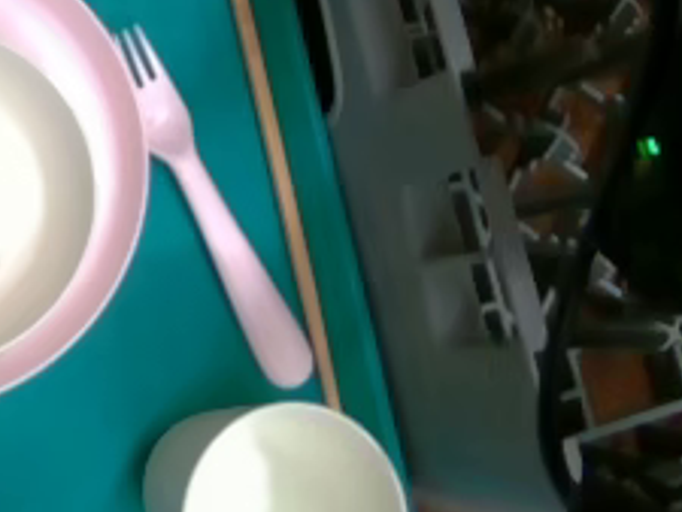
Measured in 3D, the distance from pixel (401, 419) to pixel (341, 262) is 0.07 m.
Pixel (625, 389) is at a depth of 0.48 m.
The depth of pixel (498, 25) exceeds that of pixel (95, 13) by 0.07 m.
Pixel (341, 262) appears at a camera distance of 0.42 m.
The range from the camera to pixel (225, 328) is 0.41 m.
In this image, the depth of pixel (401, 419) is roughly 0.43 m.
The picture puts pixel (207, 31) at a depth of 0.41 m.
